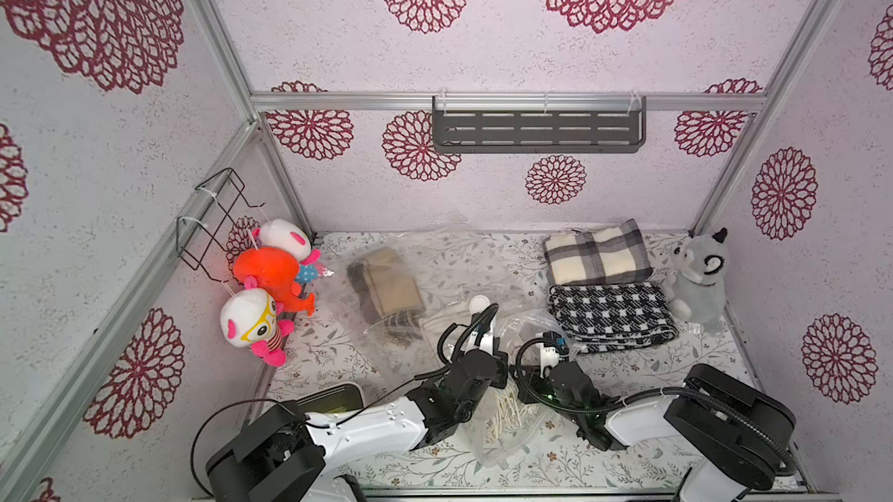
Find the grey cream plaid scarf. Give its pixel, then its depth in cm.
(618, 252), 109.9 cm
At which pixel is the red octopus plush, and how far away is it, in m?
(277, 274), 0.910 m
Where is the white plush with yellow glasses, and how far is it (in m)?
(251, 318), 0.814 m
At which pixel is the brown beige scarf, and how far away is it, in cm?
(382, 281), 105.5 cm
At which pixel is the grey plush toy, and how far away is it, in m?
(694, 285), 0.962 m
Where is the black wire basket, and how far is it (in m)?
(203, 231), 0.766 m
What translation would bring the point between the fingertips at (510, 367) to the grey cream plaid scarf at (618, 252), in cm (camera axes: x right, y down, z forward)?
30.0, -26.1, 19.9
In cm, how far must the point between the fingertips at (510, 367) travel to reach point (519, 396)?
9.7
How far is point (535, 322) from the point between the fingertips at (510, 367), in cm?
14.3
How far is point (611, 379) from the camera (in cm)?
94.8
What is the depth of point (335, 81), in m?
0.923
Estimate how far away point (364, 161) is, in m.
1.083
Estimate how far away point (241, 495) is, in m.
0.430
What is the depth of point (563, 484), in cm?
80.4
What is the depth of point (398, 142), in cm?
104.5
